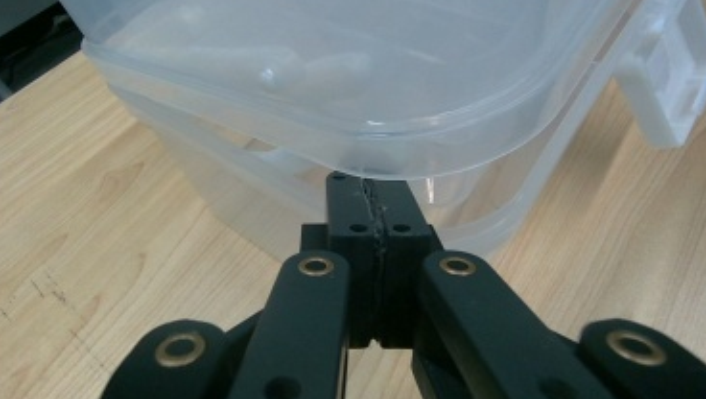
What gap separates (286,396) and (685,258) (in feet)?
0.752

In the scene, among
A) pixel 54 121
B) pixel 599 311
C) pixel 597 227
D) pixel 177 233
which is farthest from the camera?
pixel 54 121

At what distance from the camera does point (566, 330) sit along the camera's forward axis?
0.192 meters

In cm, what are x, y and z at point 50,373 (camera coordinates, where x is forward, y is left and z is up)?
(20.3, 15.6, -9.0)

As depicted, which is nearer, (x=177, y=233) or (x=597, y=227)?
(x=597, y=227)

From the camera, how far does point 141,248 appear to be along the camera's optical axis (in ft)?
0.798

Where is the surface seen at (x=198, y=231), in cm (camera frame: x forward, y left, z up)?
(24.6, 9.3, -1.9)

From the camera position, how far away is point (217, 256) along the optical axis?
23.5 cm

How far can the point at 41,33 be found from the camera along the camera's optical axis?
1.685m

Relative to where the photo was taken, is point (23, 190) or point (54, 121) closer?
point (23, 190)

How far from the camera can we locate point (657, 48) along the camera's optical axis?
0.547ft

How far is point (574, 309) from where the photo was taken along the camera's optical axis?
0.198 metres

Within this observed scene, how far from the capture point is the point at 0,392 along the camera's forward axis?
0.657 feet

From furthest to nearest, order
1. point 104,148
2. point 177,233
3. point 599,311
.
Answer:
point 104,148
point 177,233
point 599,311

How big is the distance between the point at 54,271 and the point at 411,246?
248 mm

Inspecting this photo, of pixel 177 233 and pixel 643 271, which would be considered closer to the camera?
pixel 643 271

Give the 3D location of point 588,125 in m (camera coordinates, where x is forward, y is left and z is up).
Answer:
(0.262, -0.143, 0.045)

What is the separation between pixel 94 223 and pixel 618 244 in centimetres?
30.3

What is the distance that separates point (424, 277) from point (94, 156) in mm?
302

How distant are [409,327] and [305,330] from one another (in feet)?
0.116

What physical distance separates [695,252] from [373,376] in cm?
16.7

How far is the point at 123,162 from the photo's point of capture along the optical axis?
28.9cm

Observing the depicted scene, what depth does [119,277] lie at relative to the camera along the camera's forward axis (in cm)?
23.3
